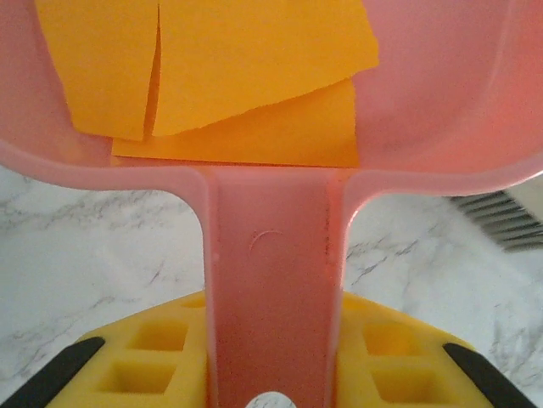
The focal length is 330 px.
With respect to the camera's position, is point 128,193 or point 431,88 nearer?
point 431,88

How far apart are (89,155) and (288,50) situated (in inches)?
2.33

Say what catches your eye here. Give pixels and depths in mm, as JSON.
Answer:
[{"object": "pink dustpan", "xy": [441, 93], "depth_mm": 98}]

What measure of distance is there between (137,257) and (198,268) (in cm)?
5.0

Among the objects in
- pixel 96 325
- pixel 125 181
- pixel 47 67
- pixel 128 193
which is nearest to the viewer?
pixel 125 181

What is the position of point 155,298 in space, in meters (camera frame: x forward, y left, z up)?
(0.263, 0.091, -0.076)

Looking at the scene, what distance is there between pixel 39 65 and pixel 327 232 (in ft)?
0.28

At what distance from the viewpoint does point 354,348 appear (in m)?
0.07

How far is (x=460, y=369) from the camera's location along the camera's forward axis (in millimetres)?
61

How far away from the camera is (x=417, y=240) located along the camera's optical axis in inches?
13.07

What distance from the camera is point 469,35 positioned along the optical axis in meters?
0.10

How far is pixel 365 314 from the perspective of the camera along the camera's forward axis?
0.08 m

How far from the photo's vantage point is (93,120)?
90 mm

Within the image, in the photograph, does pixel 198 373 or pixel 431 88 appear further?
pixel 431 88

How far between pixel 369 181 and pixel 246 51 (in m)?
0.05

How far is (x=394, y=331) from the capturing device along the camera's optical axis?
73 millimetres

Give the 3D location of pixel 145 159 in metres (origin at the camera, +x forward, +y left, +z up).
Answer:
(0.091, 0.034, 0.012)

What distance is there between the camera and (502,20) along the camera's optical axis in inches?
3.67
